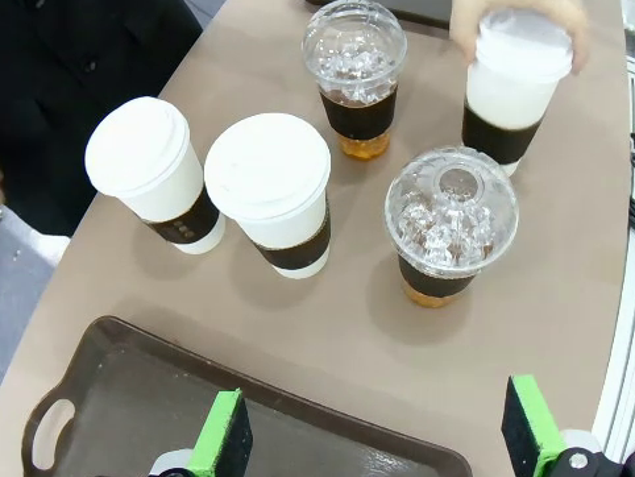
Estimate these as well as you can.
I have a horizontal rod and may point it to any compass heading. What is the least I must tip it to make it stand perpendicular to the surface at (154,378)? 89°
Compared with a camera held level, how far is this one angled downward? 65°
